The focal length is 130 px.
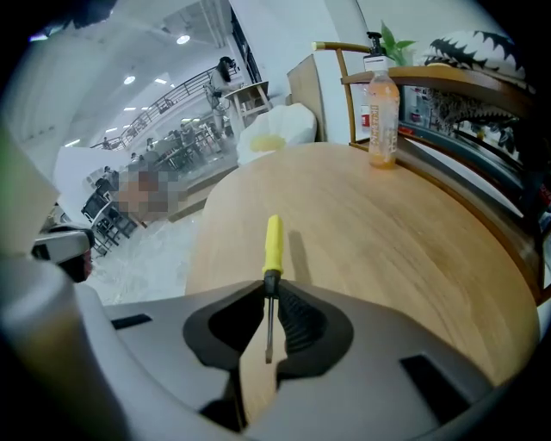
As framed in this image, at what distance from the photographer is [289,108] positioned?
1.091 m

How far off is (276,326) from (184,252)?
1.179 metres

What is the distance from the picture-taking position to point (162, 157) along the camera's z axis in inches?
84.86

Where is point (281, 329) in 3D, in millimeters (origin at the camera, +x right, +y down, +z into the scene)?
(9, 125, 121)

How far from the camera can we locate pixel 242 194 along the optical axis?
33.8 cm

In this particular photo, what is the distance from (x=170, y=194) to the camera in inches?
67.88

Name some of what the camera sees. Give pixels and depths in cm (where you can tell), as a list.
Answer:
- orange drink bottle (382, 121)
- yellow-handled screwdriver (272, 246): 12.9 cm
- oval wooden table (387, 240): 13.8 cm

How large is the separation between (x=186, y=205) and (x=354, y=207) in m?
1.726

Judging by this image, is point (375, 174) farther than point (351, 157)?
No

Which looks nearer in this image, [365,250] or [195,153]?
[365,250]

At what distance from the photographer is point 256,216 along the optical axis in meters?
0.252

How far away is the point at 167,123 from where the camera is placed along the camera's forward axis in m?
2.236

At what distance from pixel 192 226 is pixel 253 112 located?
1.684 metres

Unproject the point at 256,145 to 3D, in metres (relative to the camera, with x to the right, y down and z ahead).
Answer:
(-0.173, -0.747, 1.231)

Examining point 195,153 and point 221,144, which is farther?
point 195,153

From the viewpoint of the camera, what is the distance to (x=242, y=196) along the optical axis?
0.327 meters

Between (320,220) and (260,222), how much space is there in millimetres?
105

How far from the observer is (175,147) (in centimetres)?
222.2
